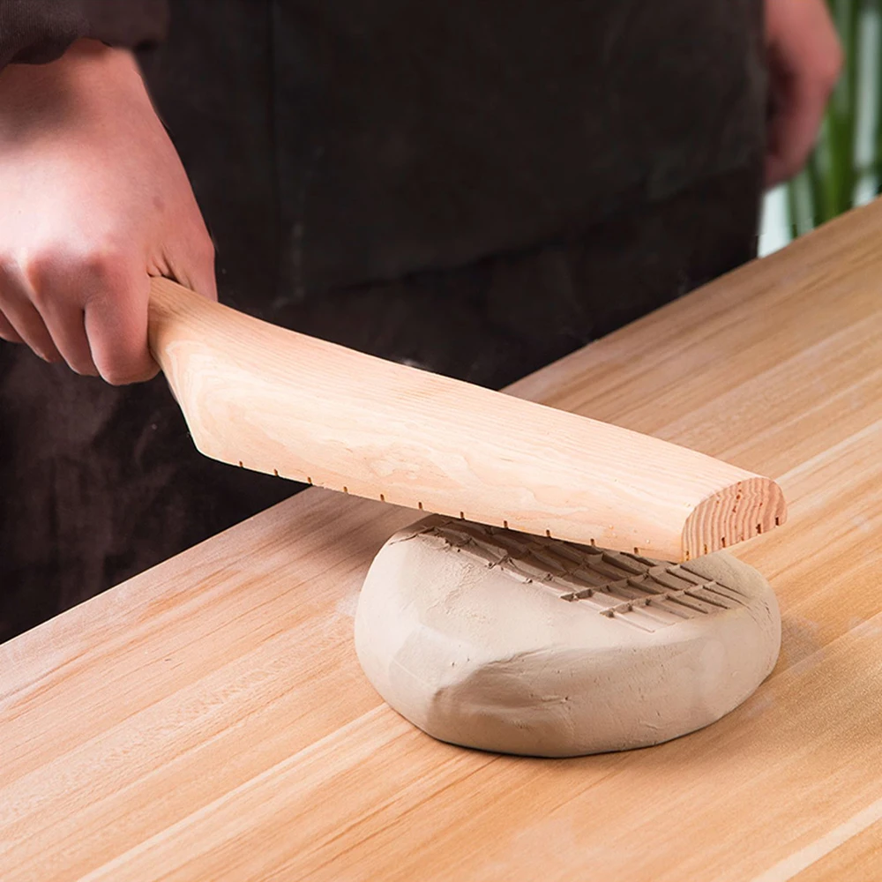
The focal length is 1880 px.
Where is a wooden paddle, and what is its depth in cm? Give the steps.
Location: (441, 437)
Opposite edges: (154, 354), (781, 521)
Size in the image = sqrt((781 - 154)^2 + (521 - 354)^2) = 649 px
Real size: about 23.0 cm
Depth = focal length * real size / size in the image = 1880 * 23.0 / 649 = 66.6 cm
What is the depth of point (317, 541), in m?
0.784
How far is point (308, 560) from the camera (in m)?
0.770
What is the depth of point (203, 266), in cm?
81.6
